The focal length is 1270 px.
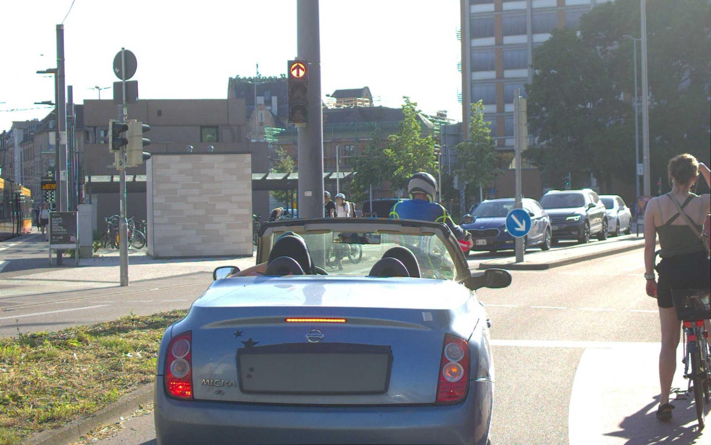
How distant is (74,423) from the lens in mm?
7942

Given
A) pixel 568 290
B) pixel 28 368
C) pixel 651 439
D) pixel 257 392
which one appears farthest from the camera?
pixel 568 290

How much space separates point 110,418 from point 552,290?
42.9ft

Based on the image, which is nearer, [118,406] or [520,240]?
[118,406]

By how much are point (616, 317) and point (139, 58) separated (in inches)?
476

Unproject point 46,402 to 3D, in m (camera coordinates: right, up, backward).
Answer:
(-2.10, -1.25, -8.69)

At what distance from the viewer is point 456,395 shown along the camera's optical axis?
5.74 meters

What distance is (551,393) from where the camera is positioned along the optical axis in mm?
10125

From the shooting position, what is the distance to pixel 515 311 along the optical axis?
17192 millimetres

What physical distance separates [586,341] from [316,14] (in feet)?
18.5

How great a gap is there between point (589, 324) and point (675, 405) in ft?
22.4

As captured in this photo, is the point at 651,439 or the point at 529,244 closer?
the point at 651,439

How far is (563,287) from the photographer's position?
70.3ft

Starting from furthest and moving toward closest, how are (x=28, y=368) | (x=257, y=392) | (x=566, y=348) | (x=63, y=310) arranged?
(x=63, y=310) > (x=566, y=348) > (x=28, y=368) > (x=257, y=392)

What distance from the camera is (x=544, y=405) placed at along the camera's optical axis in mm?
9498

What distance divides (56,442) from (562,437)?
3.21 metres

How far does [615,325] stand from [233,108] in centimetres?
5864

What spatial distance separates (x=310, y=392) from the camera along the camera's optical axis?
19.3 feet

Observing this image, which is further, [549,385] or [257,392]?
[549,385]

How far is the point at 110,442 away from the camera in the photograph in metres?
8.03

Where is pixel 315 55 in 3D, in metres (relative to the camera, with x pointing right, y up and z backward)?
(-0.49, 2.09, -16.39)

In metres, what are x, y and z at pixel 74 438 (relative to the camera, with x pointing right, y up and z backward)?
(-1.70, -1.33, -7.71)

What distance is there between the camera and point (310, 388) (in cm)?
580
